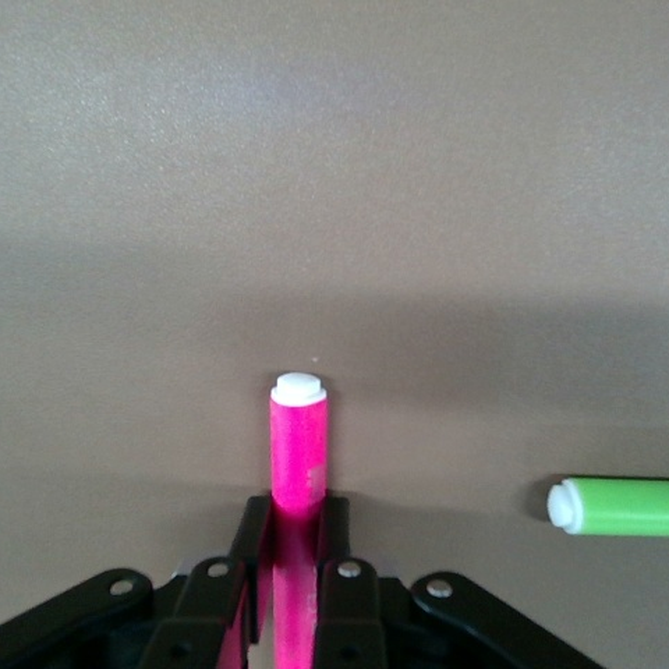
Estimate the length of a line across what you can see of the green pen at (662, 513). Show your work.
Real span ≈ 1.5 cm
Endpoints: (662, 537), (663, 480)
Apparent span = √((663 − 662)² + (537 − 480)²) = 57 px
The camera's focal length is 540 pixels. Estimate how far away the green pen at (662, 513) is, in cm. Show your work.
Distance = focal length × real span ÷ apparent span = 540 × 1.5 ÷ 57 = 14.2 cm
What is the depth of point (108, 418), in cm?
15.8
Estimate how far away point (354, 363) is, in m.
0.152
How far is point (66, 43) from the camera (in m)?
0.138
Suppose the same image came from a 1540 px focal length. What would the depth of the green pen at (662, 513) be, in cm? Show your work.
Distance = focal length × real span ÷ apparent span = 1540 × 1.5 ÷ 57 = 40.5 cm
